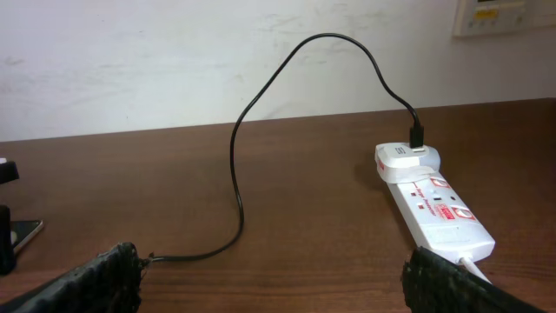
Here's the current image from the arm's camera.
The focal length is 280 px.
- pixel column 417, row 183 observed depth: 34 cm
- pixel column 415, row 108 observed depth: 61 cm
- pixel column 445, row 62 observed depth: 56 cm
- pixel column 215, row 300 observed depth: 26 cm
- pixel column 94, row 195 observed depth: 44 cm
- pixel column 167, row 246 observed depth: 33 cm
